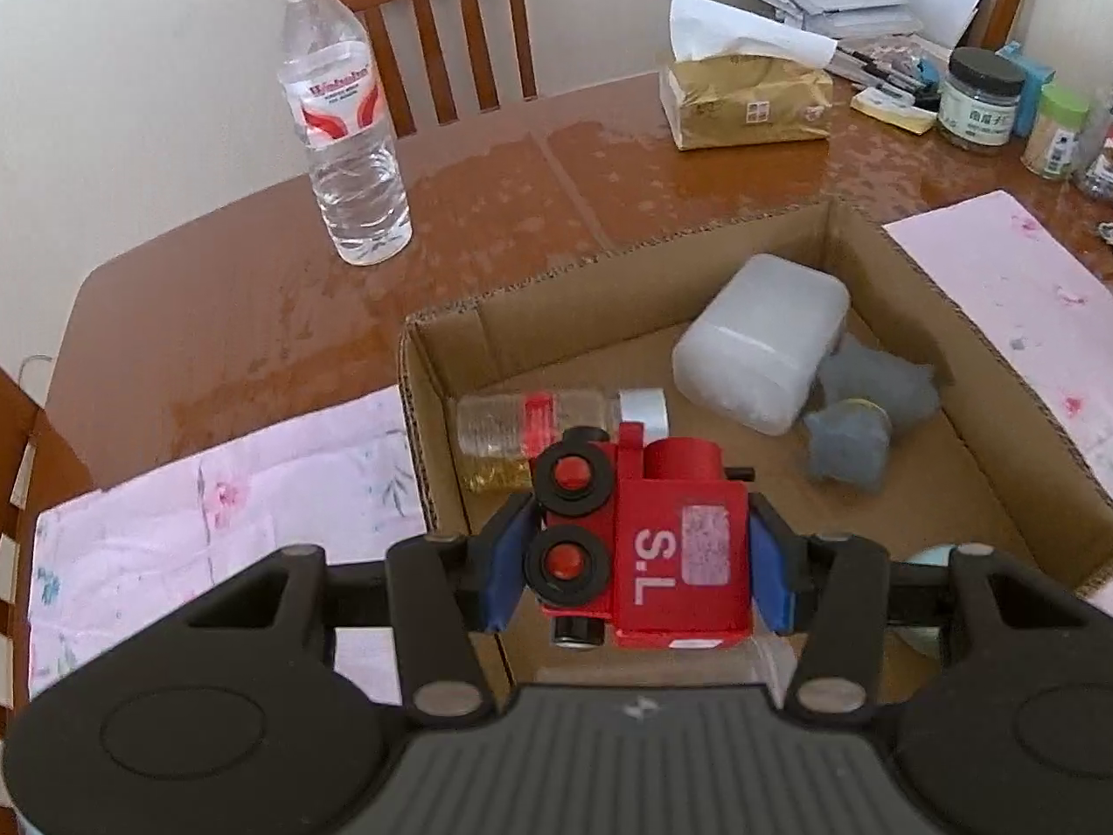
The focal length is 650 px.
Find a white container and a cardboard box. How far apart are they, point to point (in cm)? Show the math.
White container: at (746, 358), depth ≈ 29.7 cm
Cardboard box: at (994, 473), depth ≈ 28.1 cm
Difference across the image ≈ 13.6 cm
Depth difference = 29.7 - 28.1 = 1.6 cm
Straight-line distance = sqrt(difference across the image^2 + depth difference^2) = sqrt(13.6^2 + 1.6^2) = 13.7 cm
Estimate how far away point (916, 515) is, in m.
0.281
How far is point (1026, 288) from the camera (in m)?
0.395
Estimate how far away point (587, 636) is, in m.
0.134
